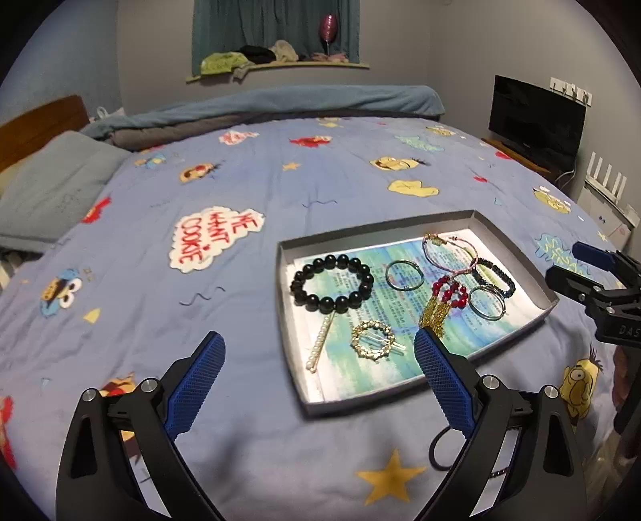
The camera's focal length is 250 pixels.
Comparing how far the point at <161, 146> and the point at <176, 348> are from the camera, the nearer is the point at <176, 348>.
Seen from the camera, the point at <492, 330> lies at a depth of 20.7 cm.
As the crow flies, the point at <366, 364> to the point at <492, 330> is 14.2 cm.
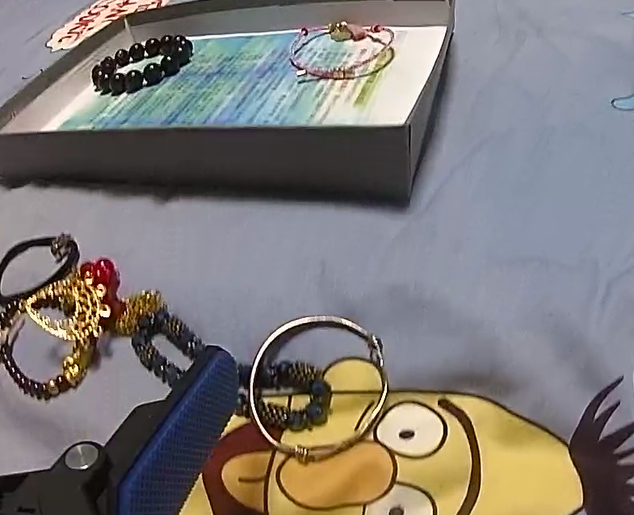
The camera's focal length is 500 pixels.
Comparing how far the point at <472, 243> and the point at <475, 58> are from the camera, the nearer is the point at <472, 243>.
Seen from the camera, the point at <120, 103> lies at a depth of 32.9 cm.
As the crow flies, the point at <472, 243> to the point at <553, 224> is 3.6 cm.
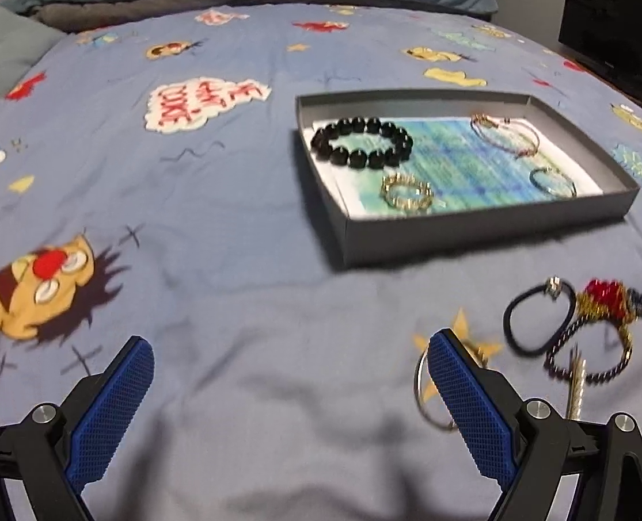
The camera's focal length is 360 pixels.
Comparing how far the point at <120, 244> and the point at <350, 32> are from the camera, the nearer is the point at <120, 244>.
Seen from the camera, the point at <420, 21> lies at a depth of 80.3 cm.
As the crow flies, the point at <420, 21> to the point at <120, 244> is 98.0 cm.
